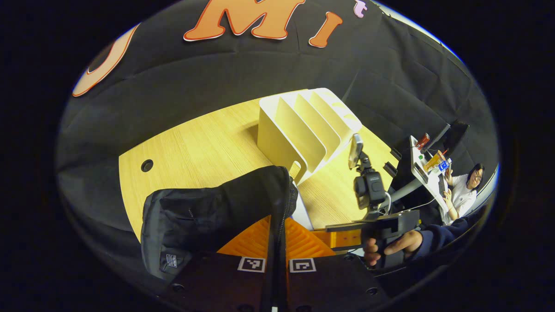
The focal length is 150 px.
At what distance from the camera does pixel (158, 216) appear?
9.5 inches
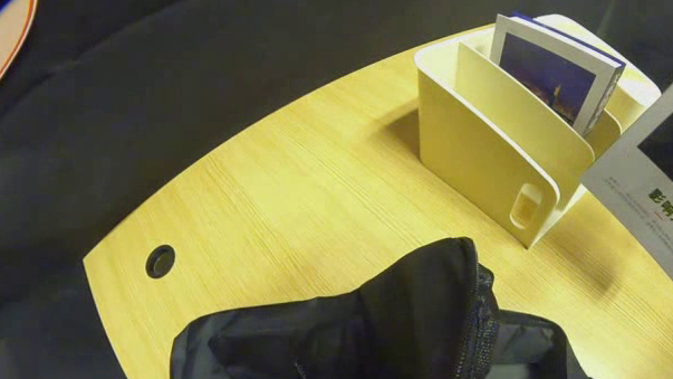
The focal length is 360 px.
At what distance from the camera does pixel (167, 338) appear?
16.7 inches
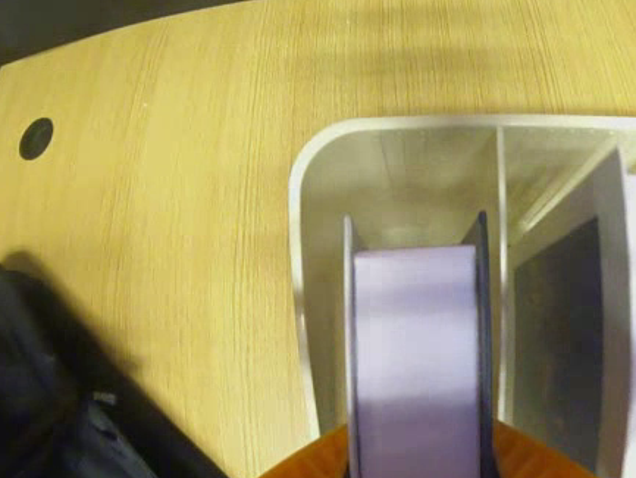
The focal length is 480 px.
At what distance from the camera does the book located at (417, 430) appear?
4.4 inches
